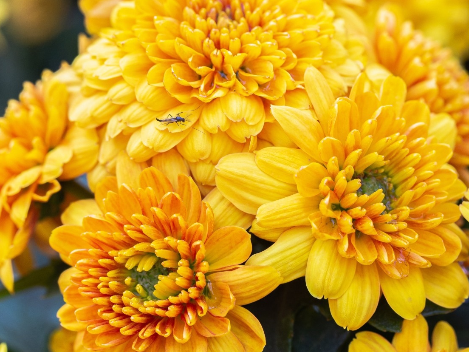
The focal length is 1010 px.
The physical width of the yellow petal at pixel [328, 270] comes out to 0.01 metres.
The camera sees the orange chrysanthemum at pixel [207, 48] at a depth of 0.19 metres.
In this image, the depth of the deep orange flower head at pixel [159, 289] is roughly 0.18 metres.
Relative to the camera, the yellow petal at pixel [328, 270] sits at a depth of 0.18 metres.
